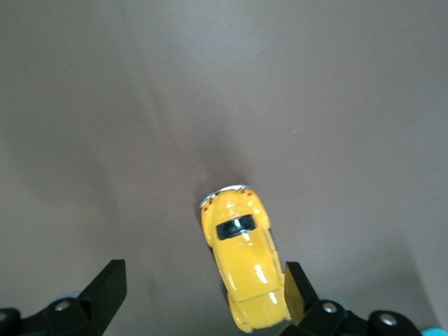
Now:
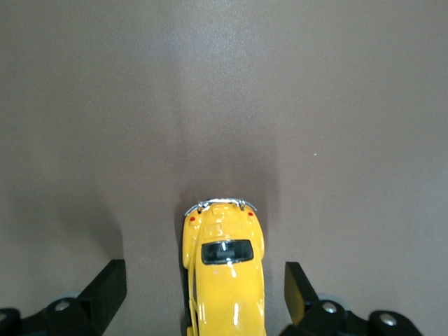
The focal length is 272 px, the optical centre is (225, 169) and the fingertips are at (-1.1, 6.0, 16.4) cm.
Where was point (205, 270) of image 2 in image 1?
[222, 244]
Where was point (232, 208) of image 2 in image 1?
[234, 193]
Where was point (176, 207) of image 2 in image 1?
[194, 204]
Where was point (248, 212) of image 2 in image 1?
[247, 193]
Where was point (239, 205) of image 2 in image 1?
[240, 189]
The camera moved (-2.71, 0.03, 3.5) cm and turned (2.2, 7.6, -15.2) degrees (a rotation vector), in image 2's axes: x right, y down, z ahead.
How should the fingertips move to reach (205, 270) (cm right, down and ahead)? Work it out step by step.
In image 1: (222, 244)
Lens distortion: small
Corrected for the turn = (222, 244) rotated by (-2.2, -7.6, 15.2) degrees = (164, 248)
Shift in x = 164 − 205 = -41 px
Pixels from centre = 164 − 225 = -61 px
Depth = (focal length × move right − pixels from centre × move ahead) ÷ shift = (272 × (-2.71) − (-61) × 3.5) ÷ (-41) = (-737.12 − (-213.5)) ÷ (-41) = -523.62 ÷ (-41) = 12.8 cm
Right of the camera = (x − centre x) × depth ÷ focal length = (205 − 225) × 12.8 ÷ 272 = -0.9 cm
Down from the camera = (y − centre y) × depth ÷ focal length = (270 − 169) × 12.8 ÷ 272 = 4.8 cm
Offset = (right, down, depth) − fingertips = (-0.9, 4.8, 12.8) − (-1.1, 6.0, 16.4) = (0.2, -1.2, -3.6) cm
Between the fingers? maybe
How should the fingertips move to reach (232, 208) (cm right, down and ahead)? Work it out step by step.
In image 1: (234, 193)
Lens distortion: small
Corrected for the turn = (234, 193) rotated by (-2.2, -7.6, 15.2) degrees = (190, 200)
Shift in x = 190 − 232 = -42 px
Pixels from centre = 190 − 225 = -35 px
Depth = (focal length × move right − pixels from centre × move ahead) ÷ shift = (272 × (-2.71) − (-35) × 3.5) ÷ (-42) = (-737.12 − (-122.5)) ÷ (-42) = -614.62 ÷ (-42) = 14.6 cm
Right of the camera = (x − centre x) × depth ÷ focal length = (232 − 225) × 14.6 ÷ 272 = 0.4 cm
Down from the camera = (y − centre y) × depth ÷ focal length = (208 − 169) × 14.6 ÷ 272 = 2.1 cm
Offset = (right, down, depth) − fingertips = (0.4, 2.1, 14.6) − (-1.1, 6.0, 16.4) = (1.5, -3.9, -1.8) cm
Between the fingers? no
